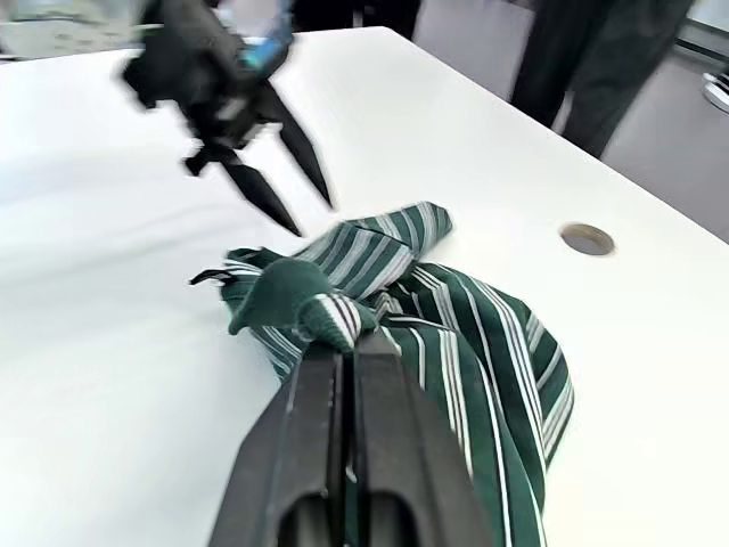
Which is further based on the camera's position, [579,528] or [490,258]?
[490,258]

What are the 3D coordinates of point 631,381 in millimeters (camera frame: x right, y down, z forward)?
(197, 64, 254)

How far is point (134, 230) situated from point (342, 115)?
1.038 feet

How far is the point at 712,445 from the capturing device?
0.736ft

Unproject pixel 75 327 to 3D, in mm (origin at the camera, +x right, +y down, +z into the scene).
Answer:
(-210, 24, 252)

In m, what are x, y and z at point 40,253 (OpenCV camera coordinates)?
(-0.279, -0.035, 0.296)

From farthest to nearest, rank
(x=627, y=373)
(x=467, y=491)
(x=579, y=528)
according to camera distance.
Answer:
(x=627, y=373) > (x=579, y=528) > (x=467, y=491)

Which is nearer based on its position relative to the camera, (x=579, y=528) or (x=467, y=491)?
(x=467, y=491)

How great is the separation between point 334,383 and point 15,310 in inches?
12.66

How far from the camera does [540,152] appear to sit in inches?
17.66

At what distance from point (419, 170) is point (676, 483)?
36.0cm

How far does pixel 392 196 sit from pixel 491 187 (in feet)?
0.392

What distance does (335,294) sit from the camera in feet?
0.298

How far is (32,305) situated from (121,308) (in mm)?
70

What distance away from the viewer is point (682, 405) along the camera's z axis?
0.243 metres

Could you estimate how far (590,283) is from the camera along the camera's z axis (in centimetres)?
31.8

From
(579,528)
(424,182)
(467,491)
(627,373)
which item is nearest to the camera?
(467,491)

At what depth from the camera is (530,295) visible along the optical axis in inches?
11.84

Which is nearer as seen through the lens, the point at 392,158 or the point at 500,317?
the point at 500,317

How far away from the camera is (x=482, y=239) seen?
346mm

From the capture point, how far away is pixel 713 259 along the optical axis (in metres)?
0.339

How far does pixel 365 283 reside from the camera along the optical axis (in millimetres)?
240

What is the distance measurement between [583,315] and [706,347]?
0.095 meters
